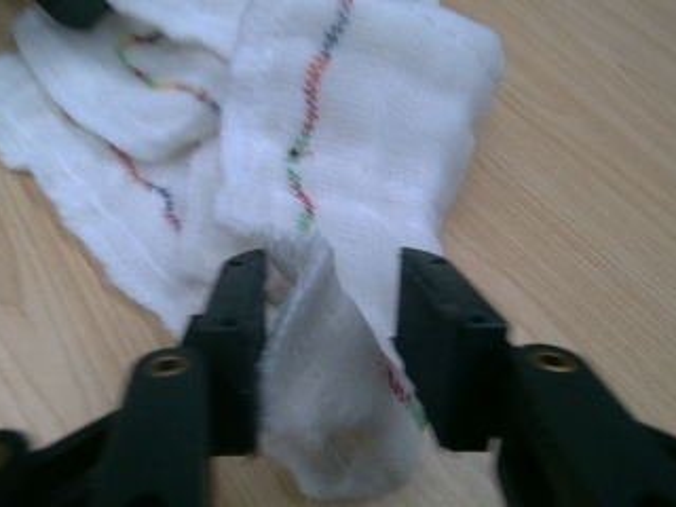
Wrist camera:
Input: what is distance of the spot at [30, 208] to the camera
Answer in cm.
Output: That's 14.2 centimetres.
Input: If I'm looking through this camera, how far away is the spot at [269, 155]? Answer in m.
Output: It's 0.142 metres away.
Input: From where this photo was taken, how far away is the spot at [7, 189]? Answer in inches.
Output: Maybe 5.7 inches.
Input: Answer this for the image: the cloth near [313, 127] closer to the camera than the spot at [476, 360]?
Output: No
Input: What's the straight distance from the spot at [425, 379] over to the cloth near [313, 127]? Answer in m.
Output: It's about 0.094 metres.
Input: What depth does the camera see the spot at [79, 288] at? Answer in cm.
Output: Looks like 13.4 centimetres.
